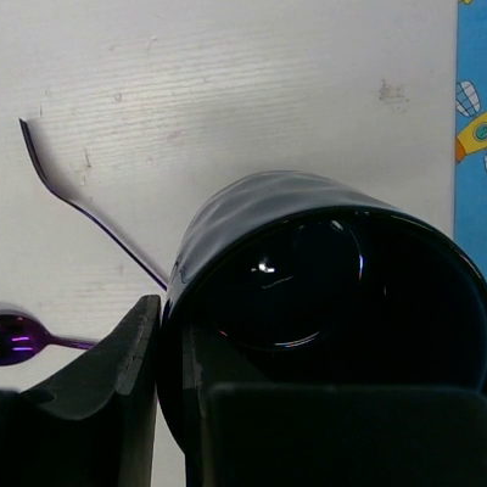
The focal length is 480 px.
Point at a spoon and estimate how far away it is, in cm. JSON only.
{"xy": [3, 340], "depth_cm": 31.7}
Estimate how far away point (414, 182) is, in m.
0.295
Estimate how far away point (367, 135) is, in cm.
29.0
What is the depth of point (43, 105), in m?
0.297
